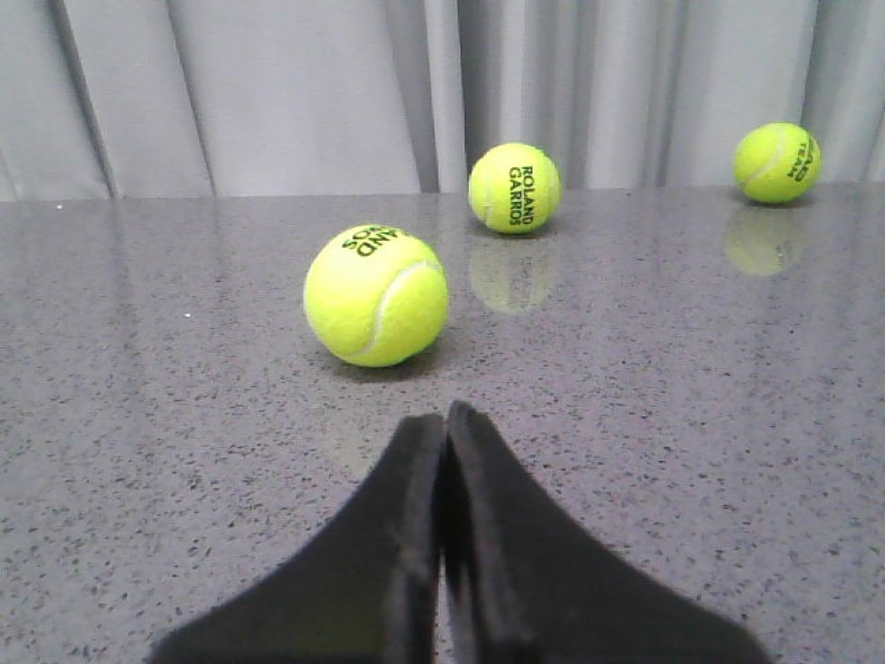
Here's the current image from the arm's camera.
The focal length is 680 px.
What's the camera's distance to the tennis ball located at column 376, row 289? (Unit: cm)
Around 29.5 cm

Tell me how wide the tennis ball located at column 376, row 289 is. (Unit: cm)
Around 6.7 cm

